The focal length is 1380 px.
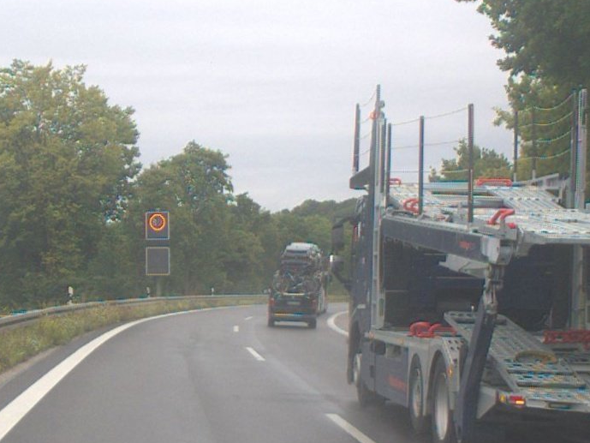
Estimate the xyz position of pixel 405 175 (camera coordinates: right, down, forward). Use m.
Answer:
(1.45, -0.58, 18.72)

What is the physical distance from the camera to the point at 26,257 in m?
57.1

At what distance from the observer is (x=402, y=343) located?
15.1 metres

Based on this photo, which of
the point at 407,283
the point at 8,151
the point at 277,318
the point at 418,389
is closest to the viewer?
the point at 418,389

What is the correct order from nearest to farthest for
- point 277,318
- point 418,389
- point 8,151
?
point 418,389
point 8,151
point 277,318

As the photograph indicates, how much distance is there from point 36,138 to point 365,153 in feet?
125

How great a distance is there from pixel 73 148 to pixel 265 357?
25.3m

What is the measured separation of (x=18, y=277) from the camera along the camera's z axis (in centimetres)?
6100

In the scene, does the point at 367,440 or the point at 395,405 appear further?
the point at 395,405

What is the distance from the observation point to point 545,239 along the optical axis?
9999 mm

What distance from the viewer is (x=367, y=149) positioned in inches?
722

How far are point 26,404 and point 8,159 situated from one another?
107 feet

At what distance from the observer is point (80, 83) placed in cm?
5092

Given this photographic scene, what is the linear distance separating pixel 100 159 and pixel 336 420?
35100 millimetres

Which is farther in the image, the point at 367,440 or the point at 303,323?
the point at 303,323

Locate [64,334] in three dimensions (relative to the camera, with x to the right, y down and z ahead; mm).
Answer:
(-5344, 2503, 31708)

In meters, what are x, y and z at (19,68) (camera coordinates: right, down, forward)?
(-10.50, -5.58, 52.23)

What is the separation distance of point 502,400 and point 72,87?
132ft

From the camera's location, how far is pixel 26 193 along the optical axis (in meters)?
50.3

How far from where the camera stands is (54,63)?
49570mm

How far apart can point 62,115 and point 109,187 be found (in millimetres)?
3215

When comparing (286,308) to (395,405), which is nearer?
(395,405)

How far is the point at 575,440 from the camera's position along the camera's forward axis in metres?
10.8
